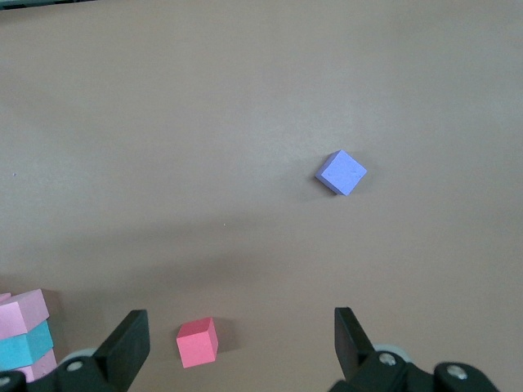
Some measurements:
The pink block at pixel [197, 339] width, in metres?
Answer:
0.07 m
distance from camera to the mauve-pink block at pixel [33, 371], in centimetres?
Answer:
57 cm
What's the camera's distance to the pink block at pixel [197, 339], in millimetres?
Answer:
573 mm
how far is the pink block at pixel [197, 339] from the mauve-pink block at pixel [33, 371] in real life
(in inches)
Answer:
12 in
